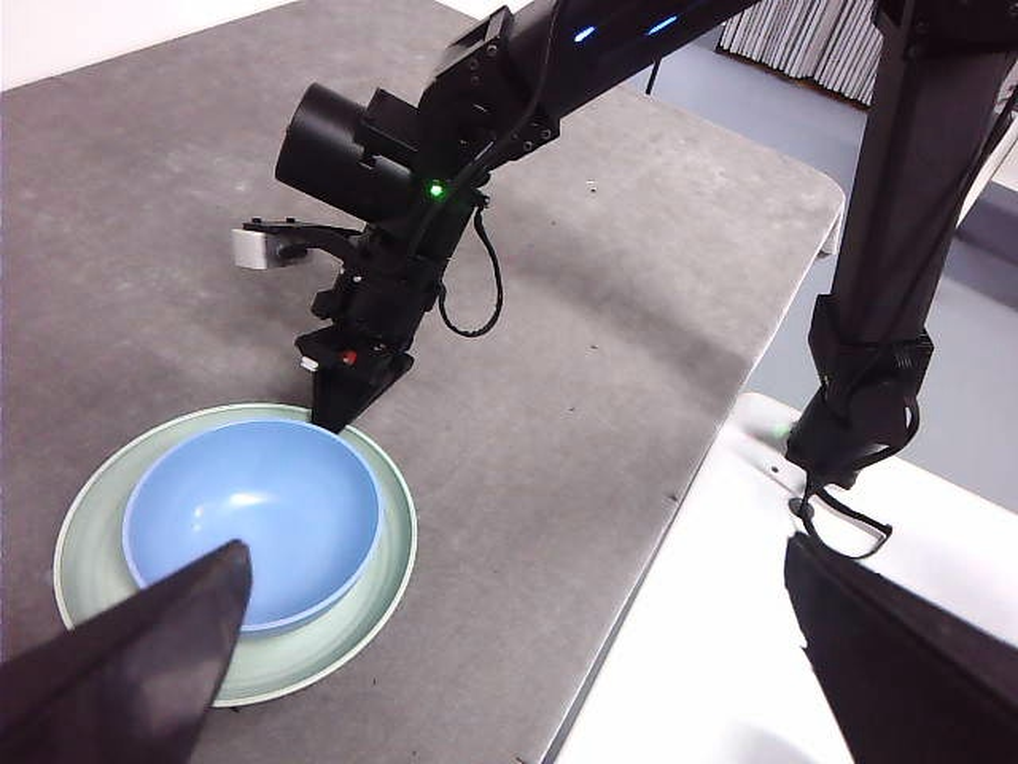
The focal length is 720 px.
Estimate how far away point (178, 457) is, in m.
0.44
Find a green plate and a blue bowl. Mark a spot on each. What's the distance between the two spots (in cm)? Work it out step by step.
Green plate: pixel (277, 664), depth ~ 40.8 cm
Blue bowl: pixel (280, 486), depth ~ 47.5 cm
Offset in the image plane ~ 9.3 cm
Depth offset = 47.5 - 40.8 = 6.7 cm
Straight-line distance = sqrt(offset in the image plane**2 + depth offset**2) = sqrt(9.3**2 + 6.7**2) = 11.5 cm
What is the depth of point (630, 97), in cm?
101.5
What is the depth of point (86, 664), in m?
0.08
